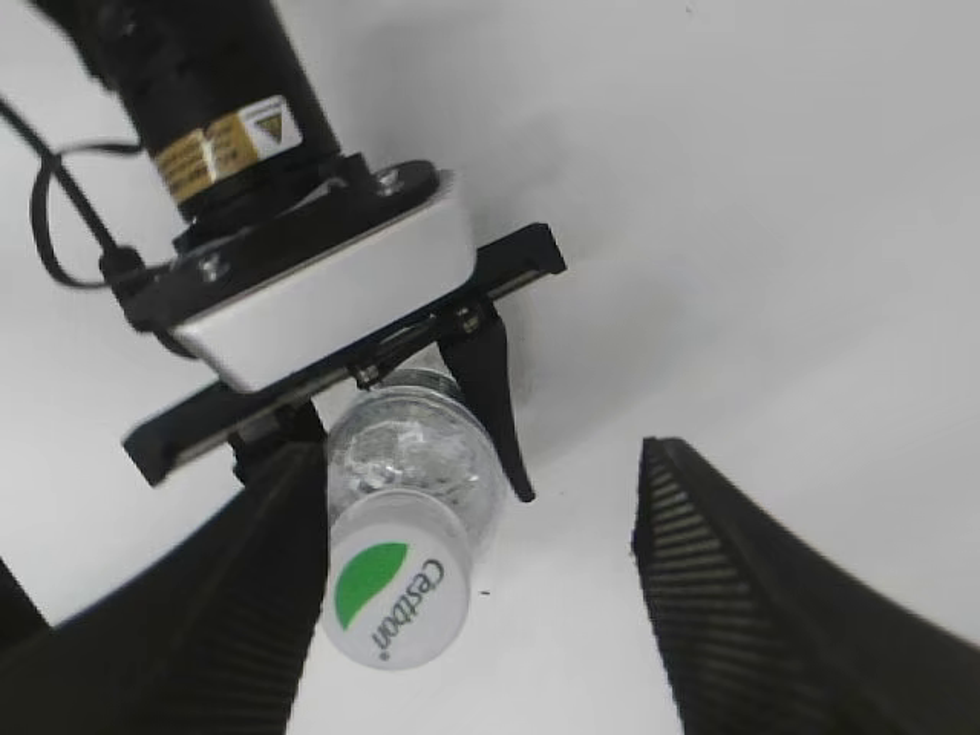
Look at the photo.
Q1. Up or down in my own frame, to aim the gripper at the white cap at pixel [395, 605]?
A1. down

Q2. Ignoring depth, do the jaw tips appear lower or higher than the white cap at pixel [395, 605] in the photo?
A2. higher

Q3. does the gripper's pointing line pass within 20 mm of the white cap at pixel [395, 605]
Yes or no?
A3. no

